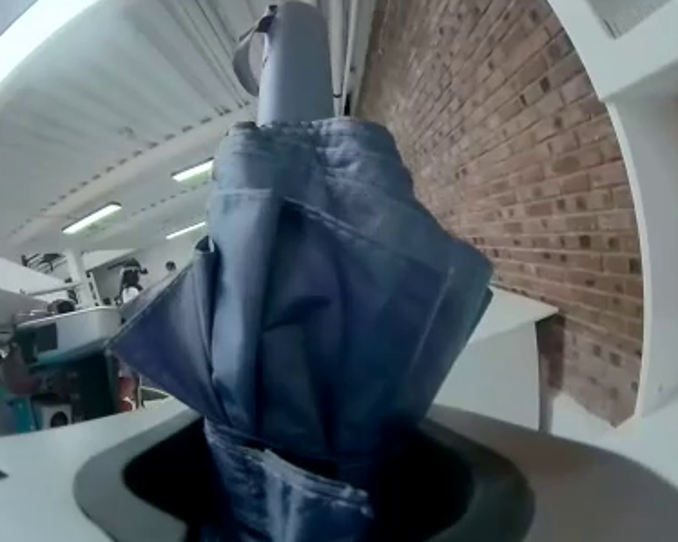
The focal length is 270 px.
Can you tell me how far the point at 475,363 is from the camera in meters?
0.90

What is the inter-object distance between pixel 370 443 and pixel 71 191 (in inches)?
184.06

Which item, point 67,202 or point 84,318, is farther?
point 67,202

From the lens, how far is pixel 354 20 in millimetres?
1397

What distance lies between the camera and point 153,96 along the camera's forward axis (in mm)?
1885

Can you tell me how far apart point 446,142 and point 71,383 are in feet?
5.35

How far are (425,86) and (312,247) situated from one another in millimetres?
1657

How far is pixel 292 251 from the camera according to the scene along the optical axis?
7.3 cm

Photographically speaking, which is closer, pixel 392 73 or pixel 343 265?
pixel 343 265

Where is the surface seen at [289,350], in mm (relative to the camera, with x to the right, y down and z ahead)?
(-13, 22, 72)

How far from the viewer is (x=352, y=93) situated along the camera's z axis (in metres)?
2.41

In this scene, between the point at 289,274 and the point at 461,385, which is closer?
the point at 289,274

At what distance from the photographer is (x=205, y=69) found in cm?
186.7

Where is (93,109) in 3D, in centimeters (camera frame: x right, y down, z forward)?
(-211.1, -144.9, 162.0)

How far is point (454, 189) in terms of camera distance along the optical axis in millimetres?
1467

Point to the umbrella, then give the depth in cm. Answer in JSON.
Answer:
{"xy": [310, 292], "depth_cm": 7.3}

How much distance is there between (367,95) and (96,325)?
2720 millimetres

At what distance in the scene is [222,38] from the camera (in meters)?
1.60
